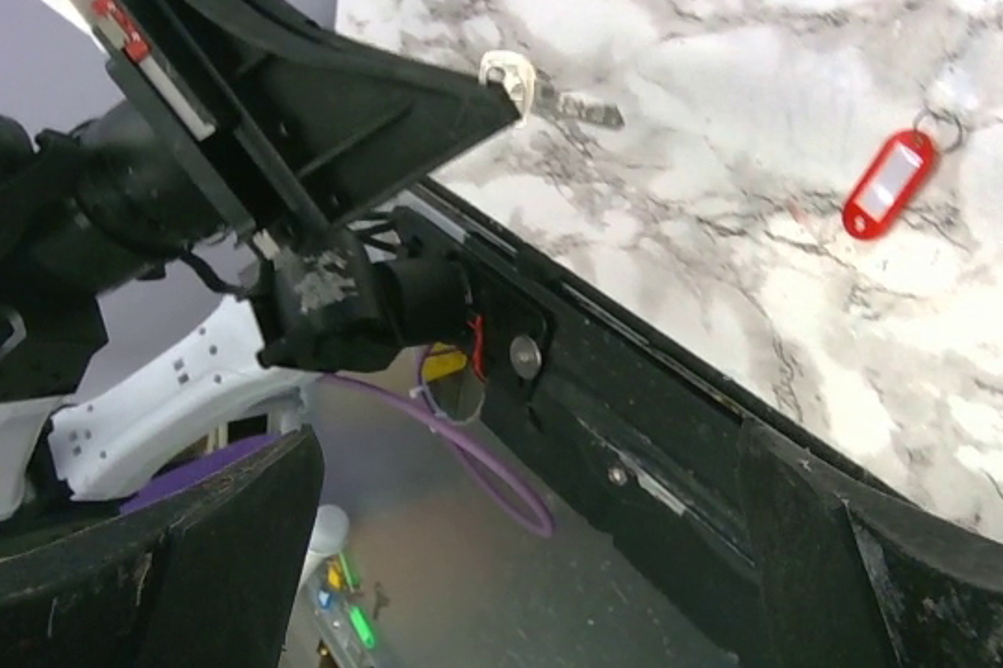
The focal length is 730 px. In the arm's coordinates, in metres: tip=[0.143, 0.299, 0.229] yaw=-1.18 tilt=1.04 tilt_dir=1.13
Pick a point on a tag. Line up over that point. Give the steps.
Tag: at (900, 169)
Where the gripper would land: (953, 333)
Gap right in the image ≈ -0.024 m
Gap up in the image ≈ 0.065 m
Image right, in the arm's axes = (cos(yaw), sin(yaw)) = (cos(-1.18), sin(-1.18)) = (0.381, -0.925)
Image up, in the arm's axes = (-sin(yaw), cos(yaw)) = (0.925, 0.381)
Move = gap right × image right + gap up × image up = -0.024 × (0.381, -0.925) + 0.065 × (0.925, 0.381) = (0.051, 0.047) m
Target = tip + move = (0.143, 0.299) + (0.051, 0.047) = (0.194, 0.346) m
Length of the move = √(0.051² + 0.047²) = 0.069 m
Lined up before moving (within 0.02 m)? 0.069 ≥ 0.02, so no
